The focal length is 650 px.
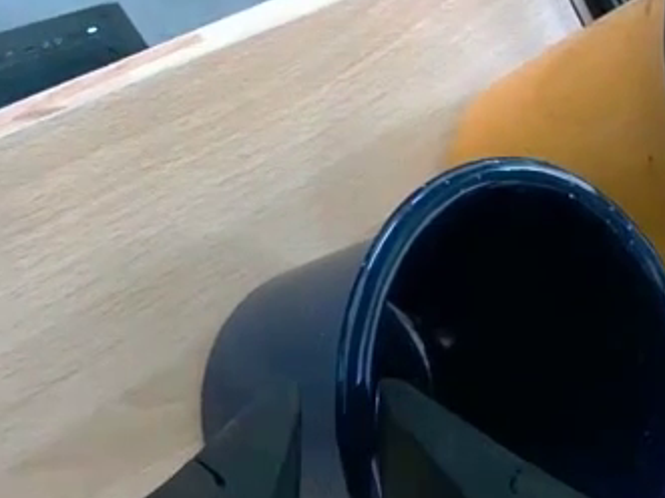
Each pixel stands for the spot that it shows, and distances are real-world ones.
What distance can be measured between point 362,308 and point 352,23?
0.17 m

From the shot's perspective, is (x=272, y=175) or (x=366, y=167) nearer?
(x=272, y=175)

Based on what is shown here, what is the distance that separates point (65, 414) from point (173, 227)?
2.38 inches

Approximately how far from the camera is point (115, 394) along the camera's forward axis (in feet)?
0.56

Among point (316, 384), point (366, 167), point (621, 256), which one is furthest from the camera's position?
point (366, 167)

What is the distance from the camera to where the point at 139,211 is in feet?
0.60

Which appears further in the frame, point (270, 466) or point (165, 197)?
point (165, 197)

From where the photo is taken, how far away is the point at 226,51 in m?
0.21

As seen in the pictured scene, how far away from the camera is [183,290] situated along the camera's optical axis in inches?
7.37

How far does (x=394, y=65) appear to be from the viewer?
249mm

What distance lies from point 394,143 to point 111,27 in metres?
0.46

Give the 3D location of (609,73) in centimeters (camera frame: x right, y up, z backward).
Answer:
(7.7, 4.9, -19.1)

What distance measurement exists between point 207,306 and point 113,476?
5.4 centimetres

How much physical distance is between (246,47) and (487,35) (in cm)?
11.4

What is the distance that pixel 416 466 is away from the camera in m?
0.08

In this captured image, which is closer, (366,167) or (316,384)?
(316,384)

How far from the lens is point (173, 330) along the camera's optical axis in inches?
7.21

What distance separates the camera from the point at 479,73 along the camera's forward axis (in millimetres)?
274

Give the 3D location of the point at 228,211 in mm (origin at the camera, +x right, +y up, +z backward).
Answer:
(-33, 11, -200)

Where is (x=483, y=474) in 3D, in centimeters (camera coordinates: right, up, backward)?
(1.6, -2.5, -7.1)

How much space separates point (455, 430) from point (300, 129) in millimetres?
153

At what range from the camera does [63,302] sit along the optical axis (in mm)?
168

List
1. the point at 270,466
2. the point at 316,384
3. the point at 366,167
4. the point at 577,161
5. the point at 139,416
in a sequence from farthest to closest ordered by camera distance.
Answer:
the point at 366,167 > the point at 577,161 > the point at 139,416 > the point at 316,384 > the point at 270,466
